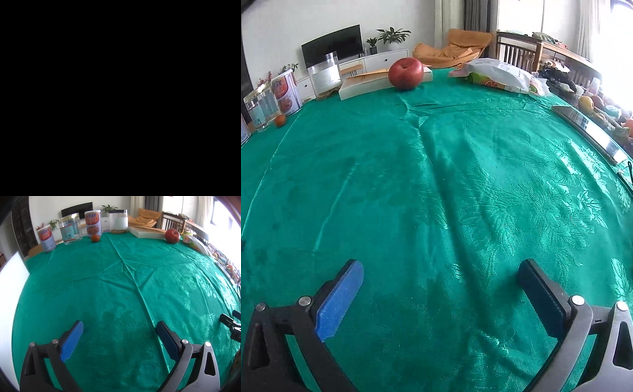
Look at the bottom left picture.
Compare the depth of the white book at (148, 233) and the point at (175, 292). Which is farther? The white book at (148, 233).
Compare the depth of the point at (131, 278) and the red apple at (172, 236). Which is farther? The red apple at (172, 236).
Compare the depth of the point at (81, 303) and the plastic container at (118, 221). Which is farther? The plastic container at (118, 221).
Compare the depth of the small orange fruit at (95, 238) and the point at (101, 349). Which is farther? The small orange fruit at (95, 238).
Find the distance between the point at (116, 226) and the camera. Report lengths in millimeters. 314 mm.
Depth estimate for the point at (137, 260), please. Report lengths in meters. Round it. 0.20 m.
